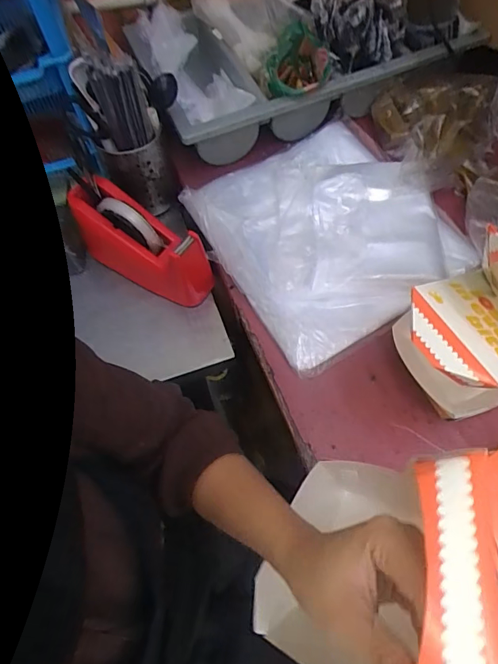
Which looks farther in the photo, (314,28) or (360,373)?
(314,28)

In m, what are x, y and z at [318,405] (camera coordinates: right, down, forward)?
(0.082, 0.087, 0.534)

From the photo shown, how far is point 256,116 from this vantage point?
65.8 cm

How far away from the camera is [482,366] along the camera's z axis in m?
0.366

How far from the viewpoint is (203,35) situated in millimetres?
749

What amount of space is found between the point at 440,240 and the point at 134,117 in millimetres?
426

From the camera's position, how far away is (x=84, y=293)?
681 mm

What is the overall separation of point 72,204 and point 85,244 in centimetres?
7.4

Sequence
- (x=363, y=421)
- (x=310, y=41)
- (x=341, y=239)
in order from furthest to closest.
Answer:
(x=310, y=41) → (x=341, y=239) → (x=363, y=421)

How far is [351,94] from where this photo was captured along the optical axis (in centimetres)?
68.4

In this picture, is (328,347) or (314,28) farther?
(314,28)

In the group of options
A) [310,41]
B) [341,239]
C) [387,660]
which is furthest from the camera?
[310,41]

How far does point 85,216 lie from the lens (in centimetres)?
62.1

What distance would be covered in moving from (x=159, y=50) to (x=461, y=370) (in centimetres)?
64.6

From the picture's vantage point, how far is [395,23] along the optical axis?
2.151 ft

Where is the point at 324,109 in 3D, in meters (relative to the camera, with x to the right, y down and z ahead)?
(0.114, -0.339, 0.693)

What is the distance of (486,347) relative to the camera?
383 millimetres

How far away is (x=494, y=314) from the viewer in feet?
1.366

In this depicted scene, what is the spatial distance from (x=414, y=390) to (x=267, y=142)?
442mm

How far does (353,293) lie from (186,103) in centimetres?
46.1

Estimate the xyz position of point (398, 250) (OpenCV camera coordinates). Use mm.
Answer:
(192, -104, 584)

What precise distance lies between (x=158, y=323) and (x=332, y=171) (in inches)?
13.12

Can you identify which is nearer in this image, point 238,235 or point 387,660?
point 387,660
